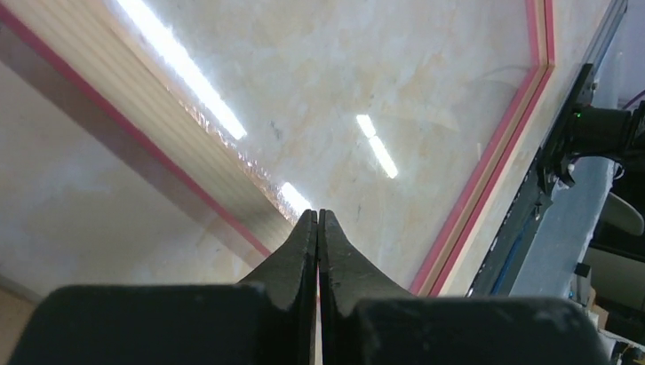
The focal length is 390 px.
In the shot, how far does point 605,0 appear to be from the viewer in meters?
0.540

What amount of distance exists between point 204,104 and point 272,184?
1.93 inches

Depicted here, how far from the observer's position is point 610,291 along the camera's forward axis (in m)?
4.200

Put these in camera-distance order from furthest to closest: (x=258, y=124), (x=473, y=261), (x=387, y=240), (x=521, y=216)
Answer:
(x=521, y=216)
(x=473, y=261)
(x=387, y=240)
(x=258, y=124)

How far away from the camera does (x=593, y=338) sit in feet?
0.104

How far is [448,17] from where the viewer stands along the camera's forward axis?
9.79 inches

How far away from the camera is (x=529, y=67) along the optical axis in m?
0.380

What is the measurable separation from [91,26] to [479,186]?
0.317m

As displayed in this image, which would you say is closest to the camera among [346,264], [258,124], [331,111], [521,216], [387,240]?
[346,264]

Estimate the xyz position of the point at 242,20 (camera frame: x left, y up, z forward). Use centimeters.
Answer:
(3.0, 6.2, 14.4)

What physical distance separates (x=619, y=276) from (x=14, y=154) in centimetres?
526.8

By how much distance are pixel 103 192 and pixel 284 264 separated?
70 mm

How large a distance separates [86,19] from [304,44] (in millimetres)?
86

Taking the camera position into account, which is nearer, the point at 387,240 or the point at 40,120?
the point at 40,120

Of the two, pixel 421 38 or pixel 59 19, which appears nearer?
pixel 59 19

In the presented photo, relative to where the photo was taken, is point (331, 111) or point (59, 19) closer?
point (59, 19)

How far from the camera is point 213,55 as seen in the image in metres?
0.139

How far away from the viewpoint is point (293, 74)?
0.550 feet

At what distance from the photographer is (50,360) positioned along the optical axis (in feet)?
0.098

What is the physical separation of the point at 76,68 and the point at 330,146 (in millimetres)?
116

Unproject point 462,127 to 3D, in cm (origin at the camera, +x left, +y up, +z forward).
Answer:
(-11.0, 4.3, 30.1)

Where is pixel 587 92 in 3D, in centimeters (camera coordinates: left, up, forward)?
(-37.8, 12.8, 54.2)

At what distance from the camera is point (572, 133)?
498 mm
